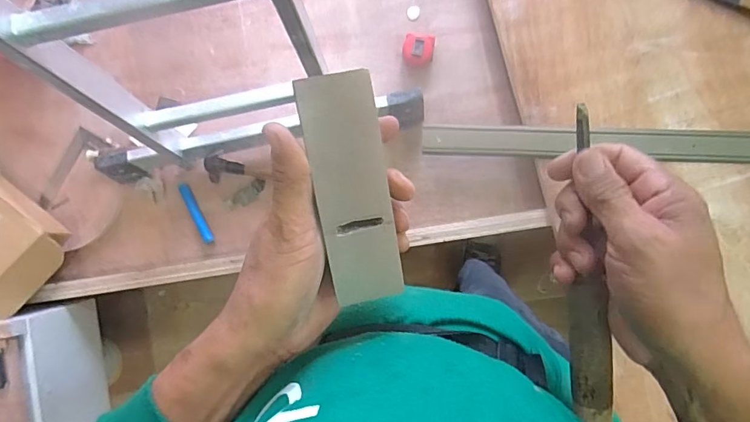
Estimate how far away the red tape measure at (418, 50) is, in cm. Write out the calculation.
Opposite edges: (416, 33), (416, 67)
Real span ≈ 6.9 cm
Span in pixels = 67 - 33 = 34 px
Focal length ≈ 470 px
Depth = focal length × real span / span in pixels = 470 × 6.9 / 34 = 95.4 cm
